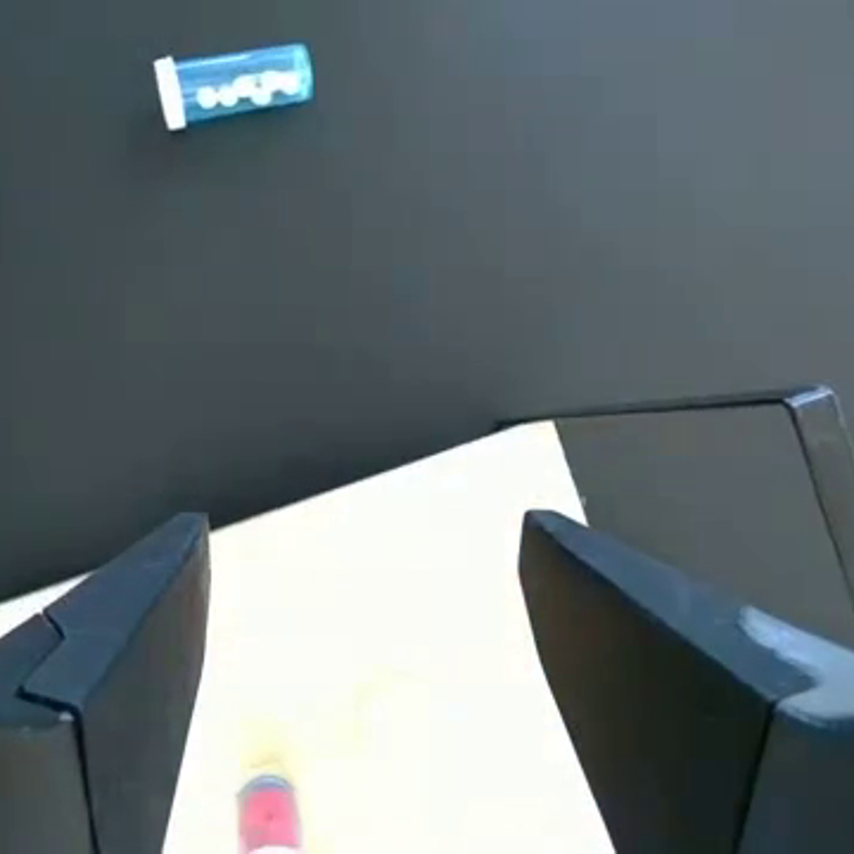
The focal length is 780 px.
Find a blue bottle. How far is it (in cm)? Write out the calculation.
Position in the image: (228, 84)
Edge pixels: (160, 94), (311, 79)
Span in pixels = sqrt((311 - 160)^2 + (94 - 79)^2) = 152 px
Real span ≈ 6.2 cm
Distance = focal length * real span / span in pixels = 780 * 6.2 / 152 = 31.8 cm
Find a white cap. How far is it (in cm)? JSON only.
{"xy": [169, 93], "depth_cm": 30.9}
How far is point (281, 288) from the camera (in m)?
0.329
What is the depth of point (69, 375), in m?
0.320
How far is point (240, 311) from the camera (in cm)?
32.7
